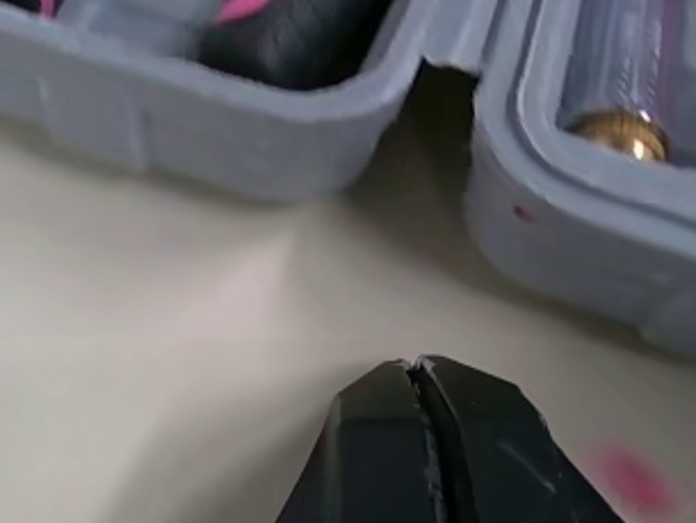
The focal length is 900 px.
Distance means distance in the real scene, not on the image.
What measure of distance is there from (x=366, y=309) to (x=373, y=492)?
43mm

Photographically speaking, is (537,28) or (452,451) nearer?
(452,451)

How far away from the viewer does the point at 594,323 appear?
0.375ft

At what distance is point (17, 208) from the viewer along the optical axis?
11.0cm

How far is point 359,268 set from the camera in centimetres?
11.3

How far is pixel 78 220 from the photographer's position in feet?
0.364

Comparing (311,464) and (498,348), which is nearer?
(311,464)

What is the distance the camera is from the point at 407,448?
0.241ft

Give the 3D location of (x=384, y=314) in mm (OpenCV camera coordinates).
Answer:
(4, 6, 109)

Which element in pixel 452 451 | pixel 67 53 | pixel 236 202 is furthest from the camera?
pixel 236 202

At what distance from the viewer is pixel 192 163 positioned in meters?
0.102

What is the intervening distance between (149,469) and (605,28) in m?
0.080

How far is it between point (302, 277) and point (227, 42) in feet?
0.096

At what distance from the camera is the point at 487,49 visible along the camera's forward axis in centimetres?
10.5

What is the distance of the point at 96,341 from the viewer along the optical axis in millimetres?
102

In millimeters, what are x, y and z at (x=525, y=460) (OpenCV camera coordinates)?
(14, 16, 70)

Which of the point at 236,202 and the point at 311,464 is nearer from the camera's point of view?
the point at 311,464

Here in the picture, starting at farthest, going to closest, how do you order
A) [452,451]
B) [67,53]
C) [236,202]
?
[236,202] → [67,53] → [452,451]

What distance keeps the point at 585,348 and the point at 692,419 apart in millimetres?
15

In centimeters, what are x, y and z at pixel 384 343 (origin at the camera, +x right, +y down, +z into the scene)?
(0.4, 1.0, 10.6)

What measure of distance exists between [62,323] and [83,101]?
0.025 meters

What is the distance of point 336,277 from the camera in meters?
0.111
